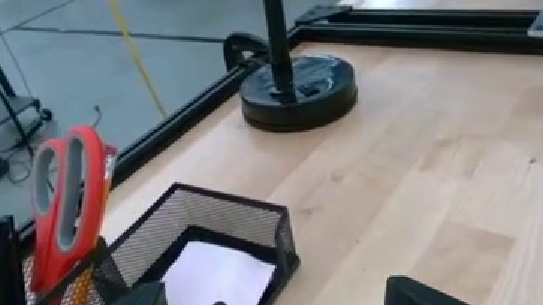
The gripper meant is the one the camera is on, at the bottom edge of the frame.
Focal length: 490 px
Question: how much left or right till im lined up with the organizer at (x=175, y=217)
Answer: Left: 5.3 centimetres.

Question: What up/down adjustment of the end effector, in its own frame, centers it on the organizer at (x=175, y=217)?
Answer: Down: 8.3 centimetres.

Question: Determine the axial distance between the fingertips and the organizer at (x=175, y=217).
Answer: About 26.7 centimetres.

